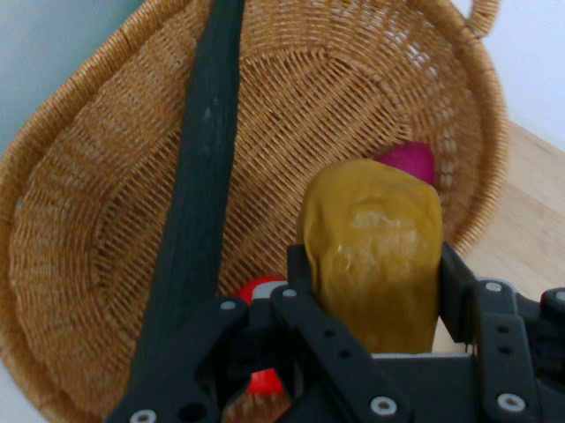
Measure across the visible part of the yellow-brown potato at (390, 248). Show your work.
Physical size ≈ 4.3 cm
Edges: (305, 248), (440, 248)
Apparent size = 440 - 305 = 135 px
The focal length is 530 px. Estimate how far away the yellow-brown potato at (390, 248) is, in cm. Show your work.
Depth = focal length * physical size / apparent size = 530 * 4.3 / 135 = 16.9 cm
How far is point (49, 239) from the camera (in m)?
0.370
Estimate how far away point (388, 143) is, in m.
0.408
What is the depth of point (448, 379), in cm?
11.2
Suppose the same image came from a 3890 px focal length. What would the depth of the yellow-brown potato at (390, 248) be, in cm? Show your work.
Depth = focal length * physical size / apparent size = 3890 * 4.3 / 135 = 123.9 cm
